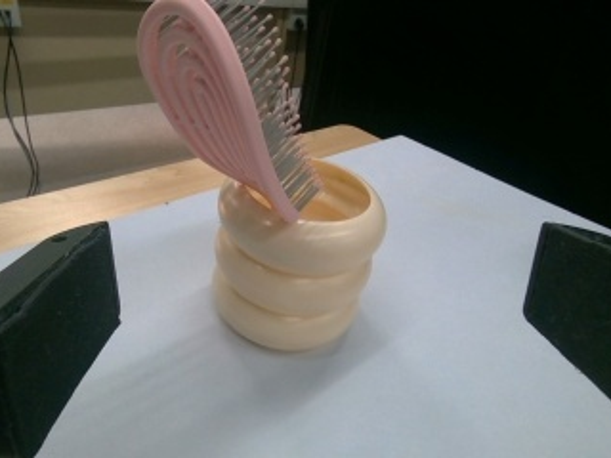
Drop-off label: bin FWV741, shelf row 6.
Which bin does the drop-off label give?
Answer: The label gives bin FWV741.
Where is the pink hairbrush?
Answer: The pink hairbrush is standing in the cream ringed cup.
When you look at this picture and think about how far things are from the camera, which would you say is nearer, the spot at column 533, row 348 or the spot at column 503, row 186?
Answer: the spot at column 533, row 348
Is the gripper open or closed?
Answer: The gripper is open.
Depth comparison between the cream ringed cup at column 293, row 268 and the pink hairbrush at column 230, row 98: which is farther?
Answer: the cream ringed cup
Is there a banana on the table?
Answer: No, there is no banana on the table.
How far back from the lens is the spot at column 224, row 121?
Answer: 16.3cm
